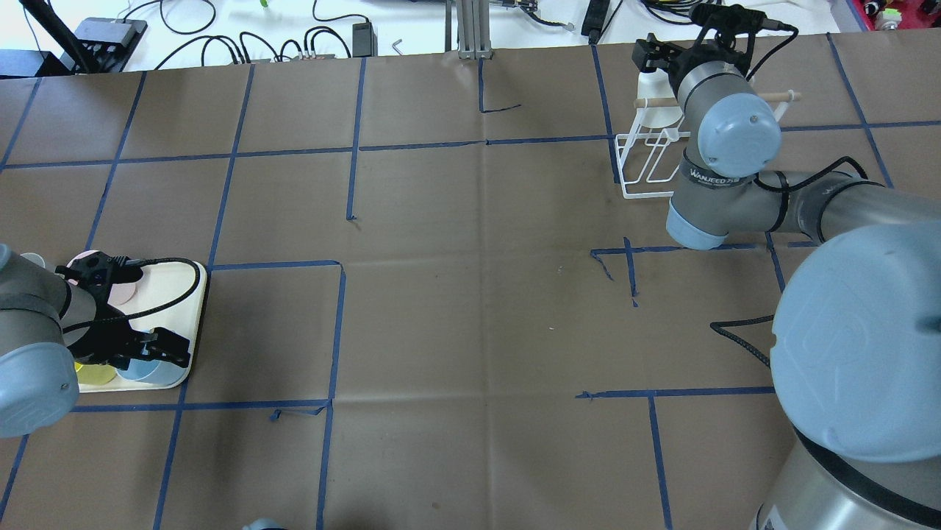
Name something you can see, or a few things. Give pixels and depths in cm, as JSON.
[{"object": "black power adapter", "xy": [365, 43], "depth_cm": 119.3}]
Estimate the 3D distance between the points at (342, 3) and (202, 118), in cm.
48.4
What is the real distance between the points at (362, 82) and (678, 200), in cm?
71.1
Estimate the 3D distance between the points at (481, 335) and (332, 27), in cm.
85.7
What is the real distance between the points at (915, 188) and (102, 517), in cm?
141.4
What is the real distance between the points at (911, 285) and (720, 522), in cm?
59.8
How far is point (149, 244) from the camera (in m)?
0.940
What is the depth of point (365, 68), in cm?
108.3
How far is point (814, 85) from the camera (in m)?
0.992
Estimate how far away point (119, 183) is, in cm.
99.5
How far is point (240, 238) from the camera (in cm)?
93.0
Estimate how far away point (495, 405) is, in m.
0.779
